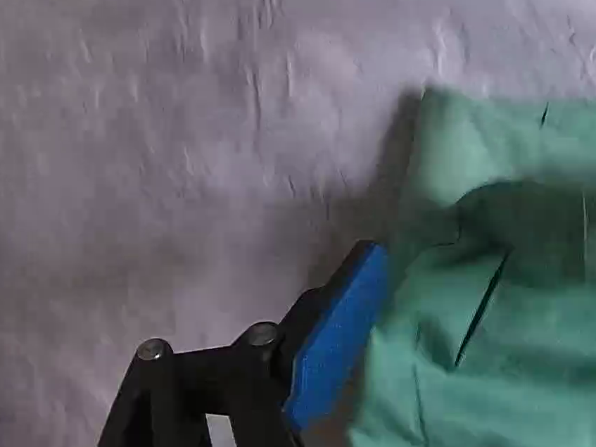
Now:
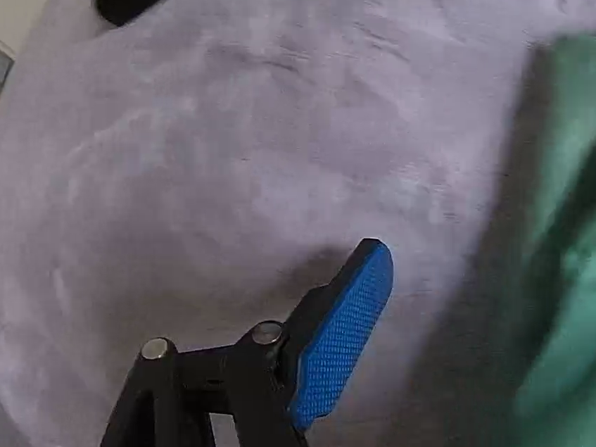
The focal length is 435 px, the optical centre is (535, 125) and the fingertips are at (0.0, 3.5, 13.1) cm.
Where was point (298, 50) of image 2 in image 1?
[241, 61]
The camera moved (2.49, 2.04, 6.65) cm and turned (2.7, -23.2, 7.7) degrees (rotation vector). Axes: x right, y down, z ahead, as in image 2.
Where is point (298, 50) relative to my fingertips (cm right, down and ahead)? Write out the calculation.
Match in image 1: (241, 61)
Lens distortion: too large to triangulate
Estimated depth ≈ 14.1 cm
Right of the camera ≈ -8.7 cm
Down from the camera ≈ -2.8 cm
From the fingertips = (right, down, depth) - fingertips = (-8.7, -2.8, 14.1) - (0.0, 3.5, 13.1) = (-8.7, -6.3, 1.0) cm
Is that point where the fingertips would close? no
